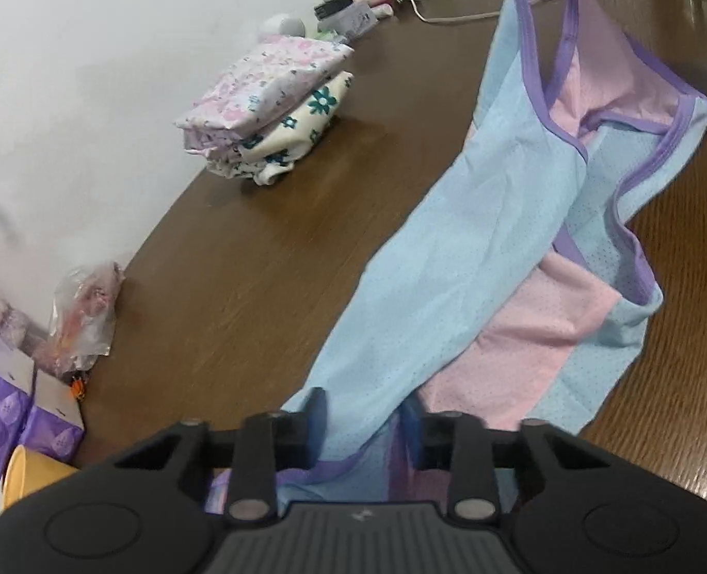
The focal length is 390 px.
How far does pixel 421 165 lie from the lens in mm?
278

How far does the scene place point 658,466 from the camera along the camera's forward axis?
9.9cm

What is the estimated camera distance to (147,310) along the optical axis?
1.257 ft

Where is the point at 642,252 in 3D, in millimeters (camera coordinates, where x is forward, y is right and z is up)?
(145, 138, 18)

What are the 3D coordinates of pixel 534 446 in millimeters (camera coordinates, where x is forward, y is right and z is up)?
(75, 41, -36)

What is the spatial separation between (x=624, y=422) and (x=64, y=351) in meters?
0.54

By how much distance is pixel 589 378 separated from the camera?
133 millimetres

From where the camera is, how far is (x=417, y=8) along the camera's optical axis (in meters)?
0.61

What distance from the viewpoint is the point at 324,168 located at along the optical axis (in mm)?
351

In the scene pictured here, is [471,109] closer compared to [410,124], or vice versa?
[471,109]

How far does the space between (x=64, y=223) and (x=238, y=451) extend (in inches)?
22.53

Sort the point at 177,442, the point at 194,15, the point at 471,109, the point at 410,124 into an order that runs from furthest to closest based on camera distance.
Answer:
1. the point at 194,15
2. the point at 410,124
3. the point at 471,109
4. the point at 177,442

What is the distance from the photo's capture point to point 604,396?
127 mm

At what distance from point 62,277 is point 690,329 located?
69.0cm

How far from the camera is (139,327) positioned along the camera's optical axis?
371 mm

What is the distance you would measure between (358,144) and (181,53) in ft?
1.39

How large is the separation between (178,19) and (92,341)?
20.78 inches

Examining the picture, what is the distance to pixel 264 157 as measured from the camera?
0.36 metres

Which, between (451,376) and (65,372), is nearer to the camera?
(451,376)

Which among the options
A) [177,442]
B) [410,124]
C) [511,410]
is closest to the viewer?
[177,442]

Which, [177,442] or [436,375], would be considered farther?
[436,375]

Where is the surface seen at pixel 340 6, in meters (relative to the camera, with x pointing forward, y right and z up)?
(0.623, -0.031, 0.567)

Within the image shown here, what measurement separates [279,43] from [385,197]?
0.841 ft
